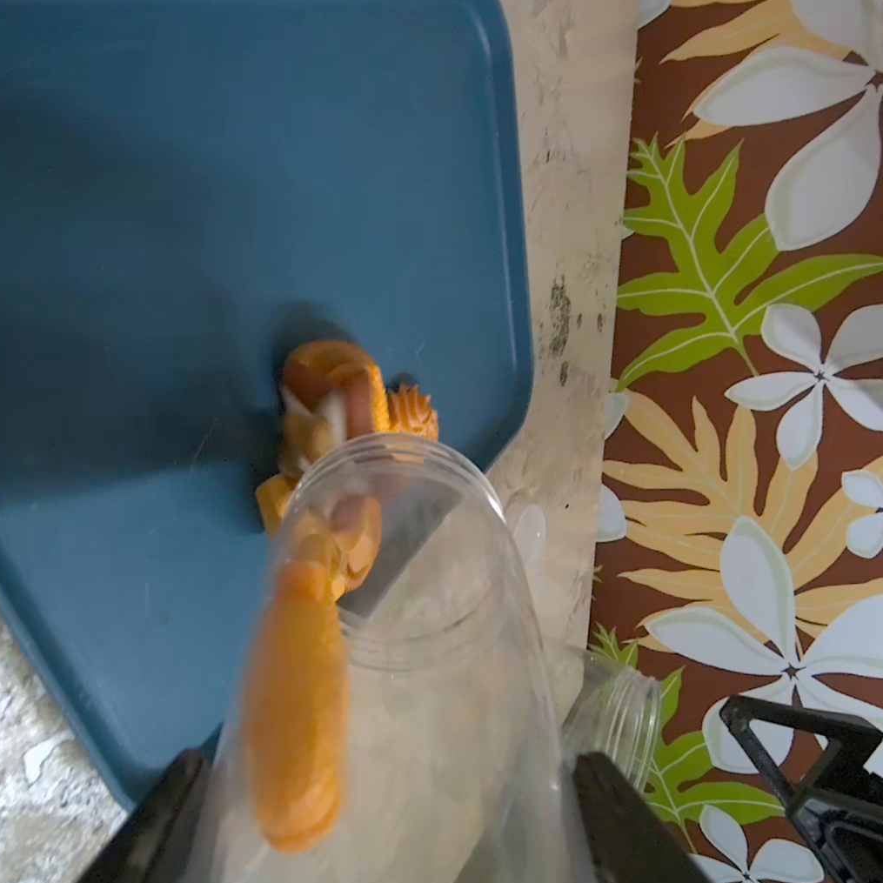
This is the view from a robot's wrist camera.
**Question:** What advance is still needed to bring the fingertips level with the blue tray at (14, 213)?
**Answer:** 83 mm

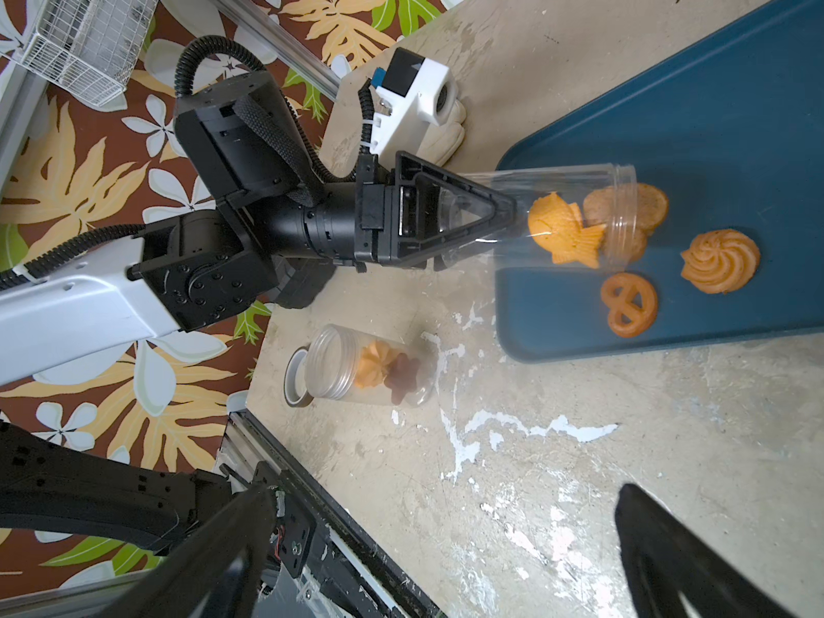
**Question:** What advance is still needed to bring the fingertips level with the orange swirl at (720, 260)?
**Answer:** 154 mm

